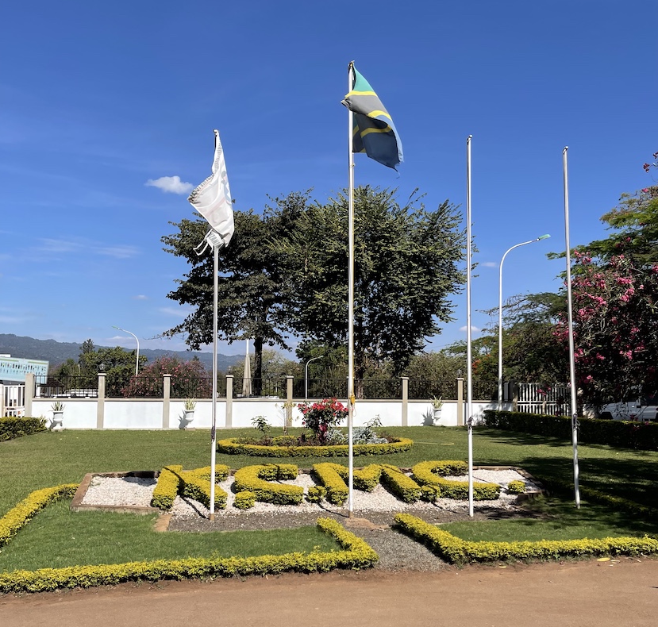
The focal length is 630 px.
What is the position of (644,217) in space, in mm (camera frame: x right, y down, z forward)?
(10585, -3213, 21315)

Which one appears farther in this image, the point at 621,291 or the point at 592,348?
the point at 592,348

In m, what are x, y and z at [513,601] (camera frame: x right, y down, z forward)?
(1.68, 2.64, 5.80)

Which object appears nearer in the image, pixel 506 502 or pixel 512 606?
pixel 512 606

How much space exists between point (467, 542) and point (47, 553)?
186 inches

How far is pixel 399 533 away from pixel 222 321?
91.2 ft

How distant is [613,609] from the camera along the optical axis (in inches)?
219

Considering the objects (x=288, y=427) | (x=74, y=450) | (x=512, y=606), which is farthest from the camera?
(x=288, y=427)

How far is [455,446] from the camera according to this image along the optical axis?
739 inches

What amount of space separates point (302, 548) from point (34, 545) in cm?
314

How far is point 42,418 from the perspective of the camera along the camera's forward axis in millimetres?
24154

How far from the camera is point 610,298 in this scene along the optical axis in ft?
39.3

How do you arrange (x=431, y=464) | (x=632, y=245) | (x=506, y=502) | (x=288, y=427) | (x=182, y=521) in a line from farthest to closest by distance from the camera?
(x=288, y=427) → (x=632, y=245) → (x=431, y=464) → (x=506, y=502) → (x=182, y=521)

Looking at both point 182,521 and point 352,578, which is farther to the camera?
point 182,521

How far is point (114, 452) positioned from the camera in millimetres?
16841

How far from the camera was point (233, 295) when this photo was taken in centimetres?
3438

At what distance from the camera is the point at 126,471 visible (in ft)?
41.2

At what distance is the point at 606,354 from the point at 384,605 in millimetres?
9933

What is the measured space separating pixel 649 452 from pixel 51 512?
52.3 ft

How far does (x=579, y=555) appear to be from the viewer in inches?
285

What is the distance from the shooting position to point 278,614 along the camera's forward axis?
5.48 m

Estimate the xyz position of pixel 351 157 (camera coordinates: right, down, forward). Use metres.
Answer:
(0.33, -2.34, 9.53)

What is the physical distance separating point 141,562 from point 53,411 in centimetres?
1977
